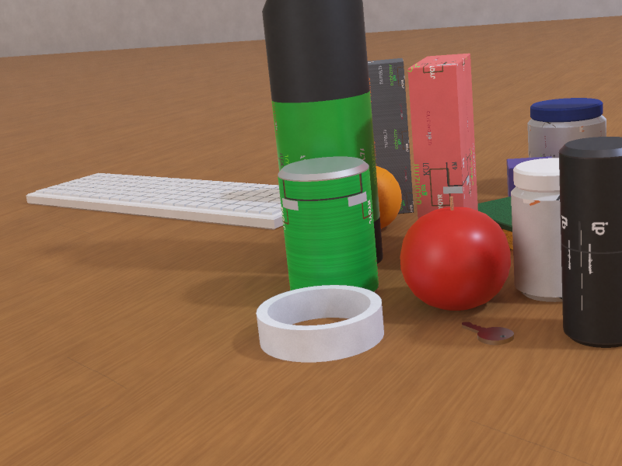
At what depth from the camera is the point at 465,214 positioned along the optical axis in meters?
0.671

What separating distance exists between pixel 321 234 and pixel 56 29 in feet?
16.021

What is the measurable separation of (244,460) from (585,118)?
61.7cm

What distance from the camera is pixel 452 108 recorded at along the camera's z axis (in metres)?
0.744

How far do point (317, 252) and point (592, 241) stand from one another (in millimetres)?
220

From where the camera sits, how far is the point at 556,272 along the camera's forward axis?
0.677 metres

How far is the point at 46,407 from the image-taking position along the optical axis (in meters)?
0.596

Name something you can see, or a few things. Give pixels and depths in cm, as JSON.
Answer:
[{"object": "keyboard", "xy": [169, 199], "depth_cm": 109.4}]

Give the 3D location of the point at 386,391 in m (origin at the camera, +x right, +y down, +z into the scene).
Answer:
(0.048, 0.100, 0.570)

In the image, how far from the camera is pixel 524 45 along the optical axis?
2823 millimetres

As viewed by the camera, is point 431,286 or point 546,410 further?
point 431,286

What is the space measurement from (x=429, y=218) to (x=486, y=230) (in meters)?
0.043

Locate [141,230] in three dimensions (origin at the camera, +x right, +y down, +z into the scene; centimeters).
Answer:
(-19.4, -0.3, 102.9)

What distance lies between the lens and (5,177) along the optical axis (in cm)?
144.6

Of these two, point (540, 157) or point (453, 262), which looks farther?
point (540, 157)

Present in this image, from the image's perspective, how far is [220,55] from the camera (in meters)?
3.735

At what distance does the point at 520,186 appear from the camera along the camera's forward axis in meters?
0.679

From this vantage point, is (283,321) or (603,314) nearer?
(603,314)
